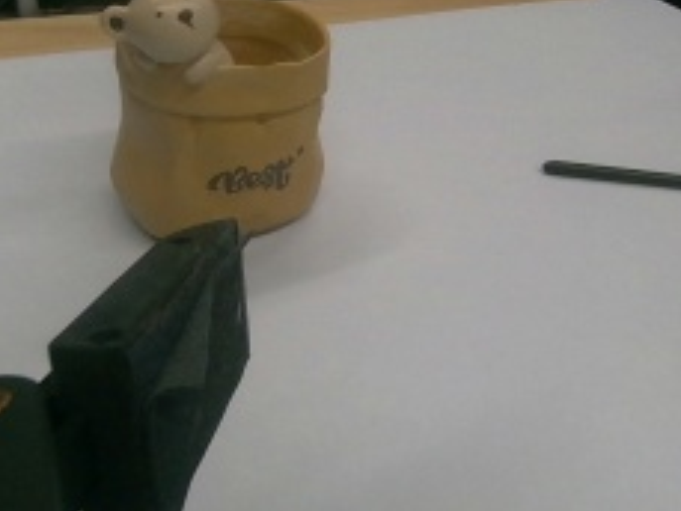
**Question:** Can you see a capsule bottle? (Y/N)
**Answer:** N

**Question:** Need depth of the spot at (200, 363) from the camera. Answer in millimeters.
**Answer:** about 80mm

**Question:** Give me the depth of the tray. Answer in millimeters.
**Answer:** This photo doesn't show any tray.

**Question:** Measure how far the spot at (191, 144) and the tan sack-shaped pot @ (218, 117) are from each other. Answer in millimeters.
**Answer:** about 14mm

